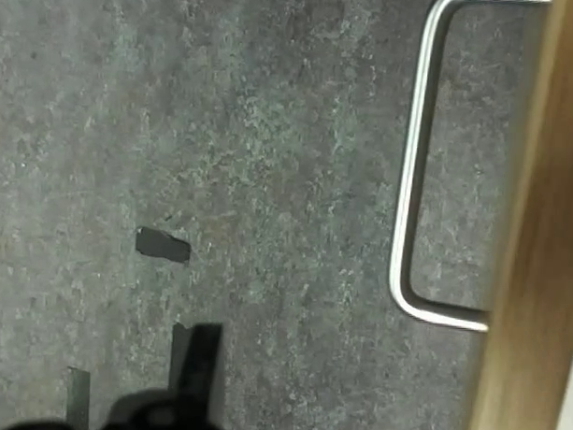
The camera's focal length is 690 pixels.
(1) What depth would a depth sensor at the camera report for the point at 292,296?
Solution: 42.3 in.
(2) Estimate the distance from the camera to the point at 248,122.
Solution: 40.6 in.
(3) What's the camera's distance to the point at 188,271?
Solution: 44.1 in.
